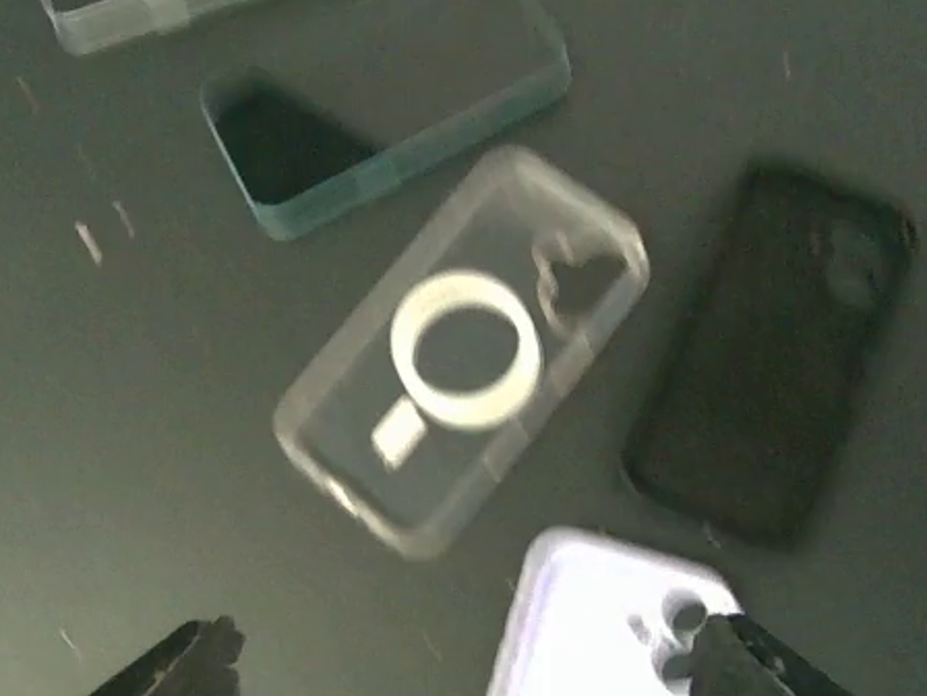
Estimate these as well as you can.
- narrower than 200 mm, the black case @ 737,436?
[A] Yes
[B] No
- A
